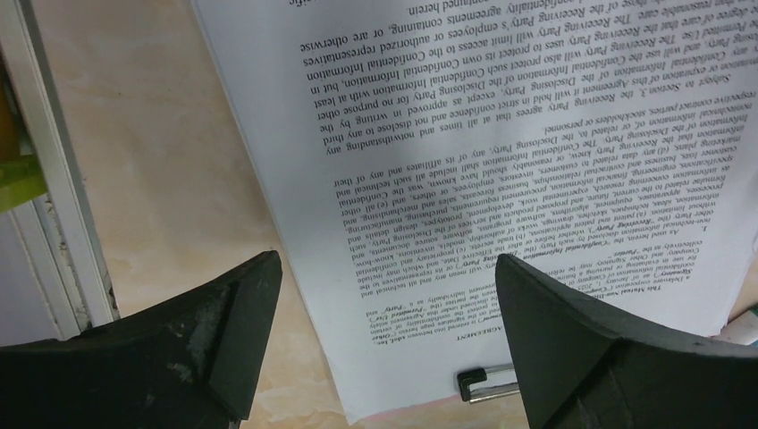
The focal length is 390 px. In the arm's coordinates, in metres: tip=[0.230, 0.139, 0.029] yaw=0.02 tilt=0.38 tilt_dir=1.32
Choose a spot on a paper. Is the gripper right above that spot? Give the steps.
Paper: pixel (472, 130)
Going straight down, the gripper lands at: (381, 241)
Offset right in the picture ≈ 0.034 m
Offset up in the picture ≈ 0.048 m
Picture right, in the arm's axes = (cos(yaw), sin(yaw)) = (cos(0.02), sin(0.02)) = (1.000, 0.020)
Picture up, in the arm's axes = (-sin(yaw), cos(yaw)) = (-0.020, 1.000)
Move = offset right × picture right + offset up × picture up = 0.034 × (1.000, 0.020) + 0.048 × (-0.020, 1.000) = (0.033, 0.049) m
Target = tip + move = (0.230, 0.139) + (0.033, 0.049) = (0.263, 0.188) m
Distance to move = √(0.033² + 0.049²) = 0.059 m
Lined up (within 0.02 m)? 0.059 ≥ 0.02, so no
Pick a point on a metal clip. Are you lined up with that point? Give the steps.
Metal clip: pixel (469, 377)
Going straight down, the gripper lands at: (381, 241)
Offset right in the picture ≈ 0.048 m
Offset up in the picture ≈ -0.092 m
Picture right, in the arm's axes = (cos(yaw), sin(yaw)) = (cos(0.02), sin(0.02)) = (1.000, 0.020)
Picture up, in the arm's axes = (-sin(yaw), cos(yaw)) = (-0.020, 1.000)
Move = offset right × picture right + offset up × picture up = 0.048 × (1.000, 0.020) + (-0.092) × (-0.020, 1.000) = (0.050, -0.091) m
Target = tip + move = (0.230, 0.139) + (0.050, -0.091) = (0.280, 0.048) m
Distance to move = √(0.050² + (-0.091)²) = 0.104 m
Lined up (within 0.02 m)? 0.104 ≥ 0.02, so no
